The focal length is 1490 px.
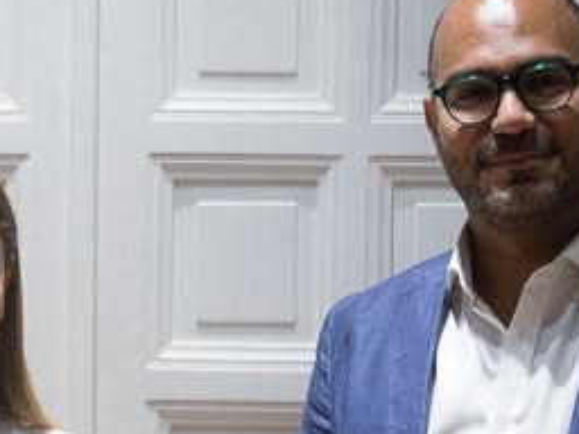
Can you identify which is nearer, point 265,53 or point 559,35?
point 559,35

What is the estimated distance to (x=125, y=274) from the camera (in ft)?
7.96

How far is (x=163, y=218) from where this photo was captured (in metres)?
2.44

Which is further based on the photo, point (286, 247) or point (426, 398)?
point (286, 247)

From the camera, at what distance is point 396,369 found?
5.65 ft

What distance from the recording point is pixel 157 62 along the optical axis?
8.00 feet

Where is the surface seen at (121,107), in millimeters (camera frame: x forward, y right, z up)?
(2432, -275, 179)

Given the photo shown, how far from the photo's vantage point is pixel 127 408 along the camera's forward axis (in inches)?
95.6

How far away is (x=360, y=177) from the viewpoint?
2461 millimetres

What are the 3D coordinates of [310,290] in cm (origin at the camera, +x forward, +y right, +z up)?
(246, 3, -12)

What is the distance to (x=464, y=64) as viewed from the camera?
1687mm

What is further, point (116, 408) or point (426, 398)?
point (116, 408)

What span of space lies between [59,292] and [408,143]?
618 mm

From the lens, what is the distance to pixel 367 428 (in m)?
1.70

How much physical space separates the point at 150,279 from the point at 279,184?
264 millimetres

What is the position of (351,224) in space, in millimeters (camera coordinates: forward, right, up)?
(2457, 100, -13)

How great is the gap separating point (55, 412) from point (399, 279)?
81cm

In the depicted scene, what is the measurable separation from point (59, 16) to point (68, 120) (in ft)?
0.56

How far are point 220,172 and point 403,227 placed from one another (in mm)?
313

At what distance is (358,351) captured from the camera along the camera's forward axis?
1773mm

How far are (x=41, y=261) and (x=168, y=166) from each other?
0.26 metres
